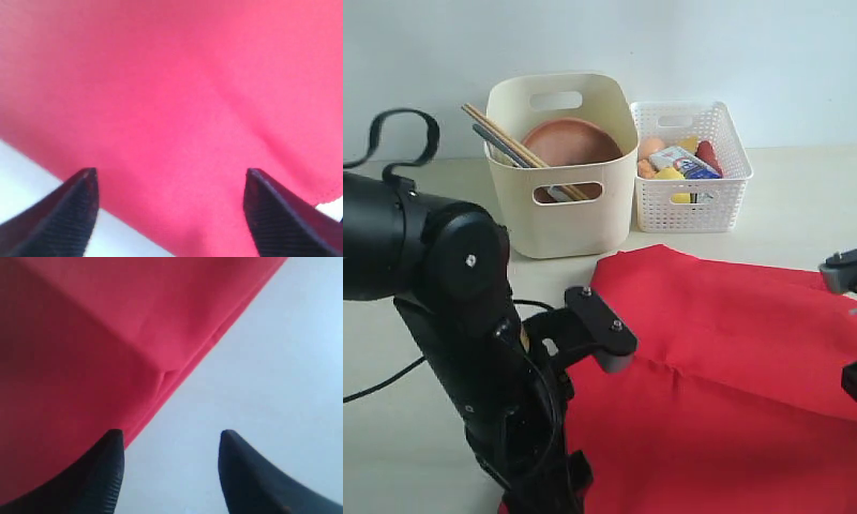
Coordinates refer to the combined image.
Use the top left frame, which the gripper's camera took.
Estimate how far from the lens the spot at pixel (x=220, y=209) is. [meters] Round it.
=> 0.16 m
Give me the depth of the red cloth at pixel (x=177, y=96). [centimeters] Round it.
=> 15 cm
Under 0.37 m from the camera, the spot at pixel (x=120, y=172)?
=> yes
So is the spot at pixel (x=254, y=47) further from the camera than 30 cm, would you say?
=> no
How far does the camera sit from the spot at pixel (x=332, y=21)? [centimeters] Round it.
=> 16 cm
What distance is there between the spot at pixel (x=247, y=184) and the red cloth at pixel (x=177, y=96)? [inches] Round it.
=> 3 in
